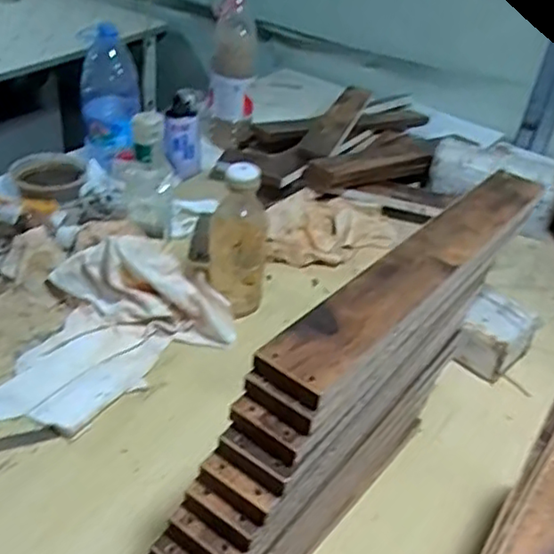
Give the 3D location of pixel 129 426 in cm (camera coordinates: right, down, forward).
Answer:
(-15.7, 15.9, 67.9)

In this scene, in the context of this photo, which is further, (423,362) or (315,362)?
(423,362)

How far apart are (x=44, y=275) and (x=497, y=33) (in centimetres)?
117.8

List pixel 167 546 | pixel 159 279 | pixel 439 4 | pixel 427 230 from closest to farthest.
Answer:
pixel 167 546
pixel 427 230
pixel 159 279
pixel 439 4

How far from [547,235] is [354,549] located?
0.715 m

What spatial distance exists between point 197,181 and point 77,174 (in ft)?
0.647

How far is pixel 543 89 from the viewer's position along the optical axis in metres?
1.389

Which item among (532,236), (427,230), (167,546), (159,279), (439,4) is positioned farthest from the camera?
(439,4)

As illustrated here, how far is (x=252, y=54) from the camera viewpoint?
1.168 metres

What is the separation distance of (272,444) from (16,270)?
543 millimetres

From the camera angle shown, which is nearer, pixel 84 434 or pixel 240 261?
pixel 84 434

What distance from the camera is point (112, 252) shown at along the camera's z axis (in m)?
0.759

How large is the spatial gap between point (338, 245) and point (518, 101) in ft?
2.330

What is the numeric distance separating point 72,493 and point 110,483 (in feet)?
0.120

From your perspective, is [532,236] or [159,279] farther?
[532,236]

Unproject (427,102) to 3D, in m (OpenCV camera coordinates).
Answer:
(0.355, -0.410, 1.513)

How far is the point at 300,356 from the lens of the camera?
46.1cm

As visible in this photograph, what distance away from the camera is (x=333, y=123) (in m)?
1.216

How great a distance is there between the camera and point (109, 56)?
104.9 centimetres

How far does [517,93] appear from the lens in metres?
1.443

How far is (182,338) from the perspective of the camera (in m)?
0.799

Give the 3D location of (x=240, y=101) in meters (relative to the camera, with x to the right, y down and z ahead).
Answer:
(-0.067, -0.328, 1.195)

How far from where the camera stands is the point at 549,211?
3.533 ft
